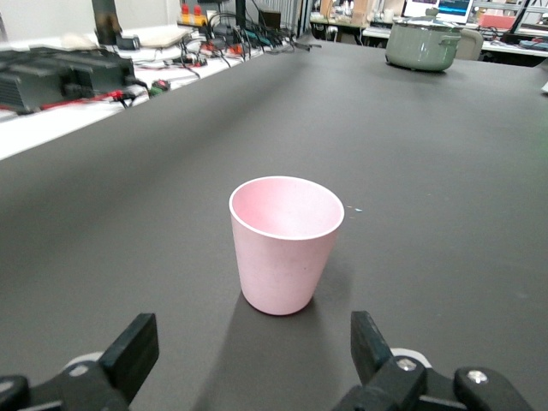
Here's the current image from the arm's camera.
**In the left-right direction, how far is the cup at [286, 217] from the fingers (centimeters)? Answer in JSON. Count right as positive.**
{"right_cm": 1.8}

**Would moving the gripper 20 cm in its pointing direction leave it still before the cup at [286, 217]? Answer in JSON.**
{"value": false}

